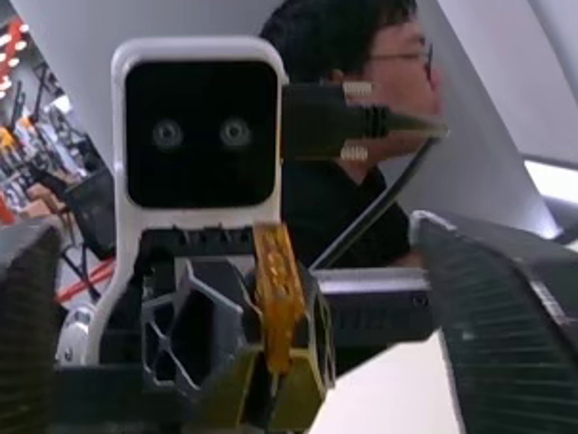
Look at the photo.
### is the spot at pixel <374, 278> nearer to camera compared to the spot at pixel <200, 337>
No

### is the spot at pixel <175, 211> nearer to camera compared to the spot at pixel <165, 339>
No

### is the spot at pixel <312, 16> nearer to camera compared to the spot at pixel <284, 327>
No

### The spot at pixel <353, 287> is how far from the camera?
20.5 cm

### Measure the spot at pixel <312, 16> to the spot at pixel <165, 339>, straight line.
81.4 cm

